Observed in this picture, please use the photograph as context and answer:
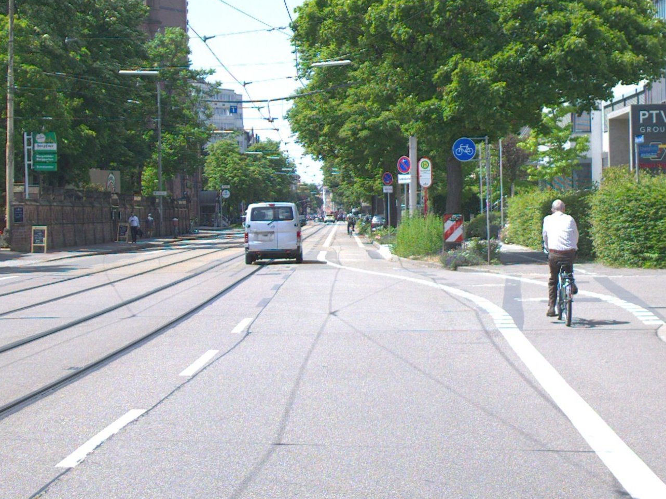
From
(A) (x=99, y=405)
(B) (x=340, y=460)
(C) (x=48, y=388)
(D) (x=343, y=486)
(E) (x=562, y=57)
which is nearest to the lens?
(D) (x=343, y=486)

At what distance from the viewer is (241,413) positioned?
44.3 feet

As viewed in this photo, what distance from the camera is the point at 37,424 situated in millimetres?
12807

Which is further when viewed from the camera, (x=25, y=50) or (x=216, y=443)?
(x=25, y=50)

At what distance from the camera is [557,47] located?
53620 millimetres

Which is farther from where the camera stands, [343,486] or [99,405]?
[99,405]

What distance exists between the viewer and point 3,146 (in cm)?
7914

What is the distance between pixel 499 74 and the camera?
1755 inches

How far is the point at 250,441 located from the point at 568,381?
5389 mm

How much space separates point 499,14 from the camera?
55.1 metres

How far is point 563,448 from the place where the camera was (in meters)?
11.9

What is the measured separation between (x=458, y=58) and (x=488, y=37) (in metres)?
9.44

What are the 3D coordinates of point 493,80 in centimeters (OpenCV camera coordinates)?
(400, -419, 4433)

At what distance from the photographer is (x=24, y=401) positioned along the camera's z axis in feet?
47.9

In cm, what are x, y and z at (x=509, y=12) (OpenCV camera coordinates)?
(466, -623, 4694)

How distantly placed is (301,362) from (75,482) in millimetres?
7970

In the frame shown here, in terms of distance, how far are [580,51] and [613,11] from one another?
4.11 metres

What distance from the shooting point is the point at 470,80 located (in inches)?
1767

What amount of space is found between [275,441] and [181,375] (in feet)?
15.7

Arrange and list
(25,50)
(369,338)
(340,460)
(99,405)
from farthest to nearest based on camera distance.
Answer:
(25,50)
(369,338)
(99,405)
(340,460)

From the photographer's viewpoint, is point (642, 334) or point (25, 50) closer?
point (642, 334)

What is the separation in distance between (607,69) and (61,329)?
1032 inches

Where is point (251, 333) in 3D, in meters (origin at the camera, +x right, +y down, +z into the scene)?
(-1.01, 1.04, 22.04)
